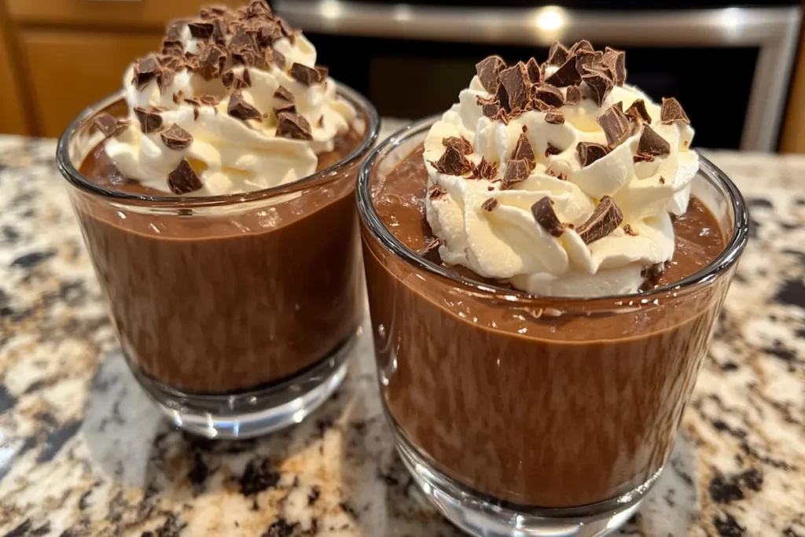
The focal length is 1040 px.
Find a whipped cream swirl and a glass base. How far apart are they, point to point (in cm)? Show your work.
Whipped cream swirl: at (567, 185), depth ≈ 22.8 cm
Glass base: at (253, 402), depth ≈ 28.5 cm
Difference in the image plane ≈ 9.4 cm
Depth difference = 28.5 - 22.8 = 5.7 cm
Straight-line distance = sqrt(difference in the image plane^2 + depth difference^2) = sqrt(9.4^2 + 5.7^2) = 11.0 cm
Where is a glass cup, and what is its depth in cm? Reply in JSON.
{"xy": [228, 285], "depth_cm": 26.1}
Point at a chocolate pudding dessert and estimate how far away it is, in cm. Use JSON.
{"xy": [543, 287], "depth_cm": 21.9}
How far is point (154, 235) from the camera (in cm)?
25.2
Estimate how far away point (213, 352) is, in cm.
27.3
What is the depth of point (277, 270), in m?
0.263
